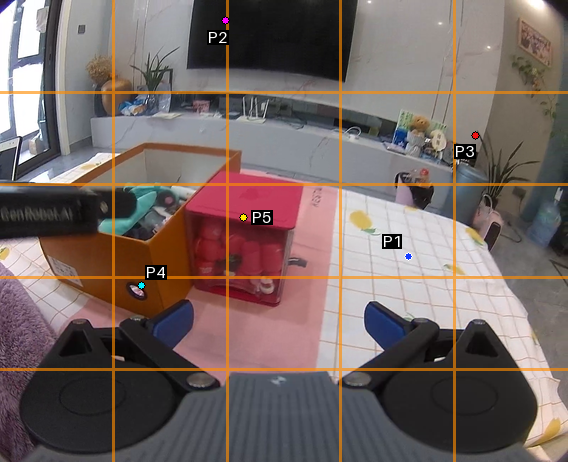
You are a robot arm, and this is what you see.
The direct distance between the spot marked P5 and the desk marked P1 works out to 32.6cm.
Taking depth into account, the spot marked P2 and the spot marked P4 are 202.0cm apart.
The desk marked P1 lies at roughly 44.2cm from the camera.
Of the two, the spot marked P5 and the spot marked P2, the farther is the spot marked P2.
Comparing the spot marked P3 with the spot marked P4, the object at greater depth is the spot marked P3.
